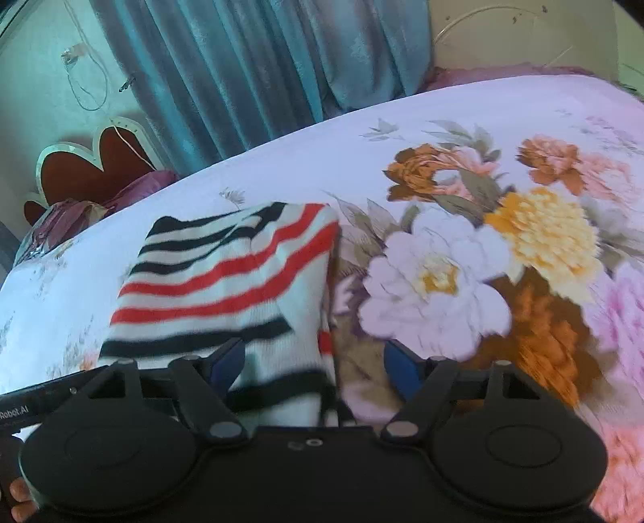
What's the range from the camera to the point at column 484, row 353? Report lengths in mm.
166 mm.
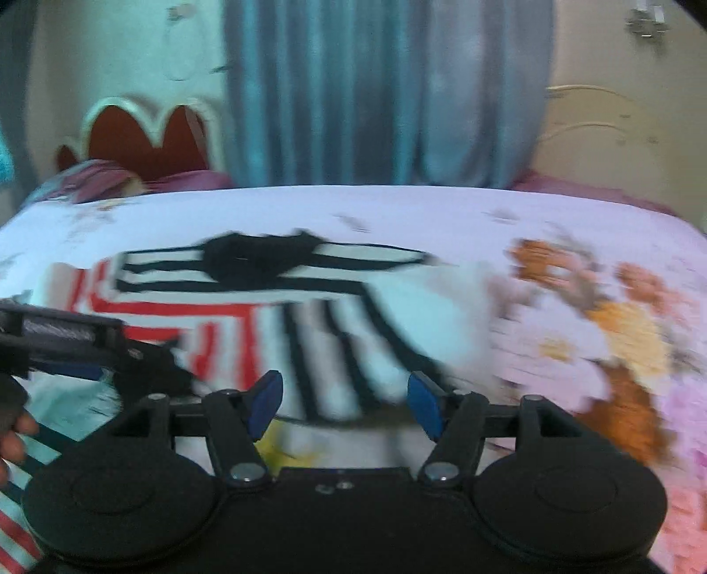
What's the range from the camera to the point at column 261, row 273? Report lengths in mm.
346 mm.
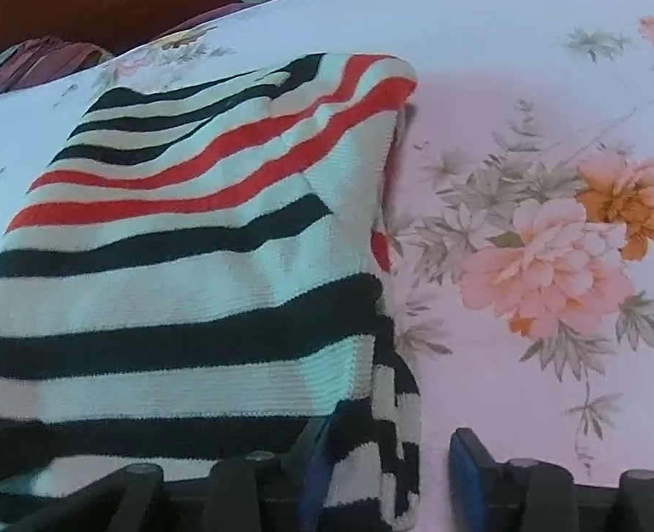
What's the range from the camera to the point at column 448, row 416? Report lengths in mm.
162 mm.
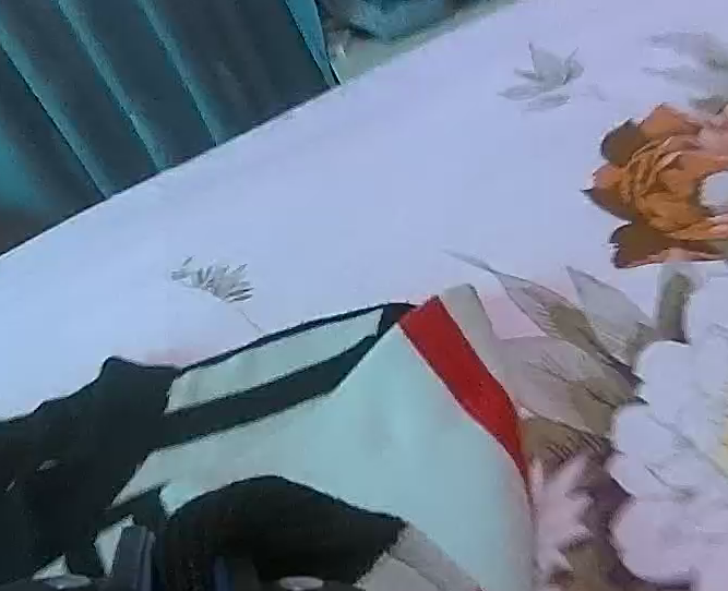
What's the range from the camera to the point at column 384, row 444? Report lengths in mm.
304 mm.
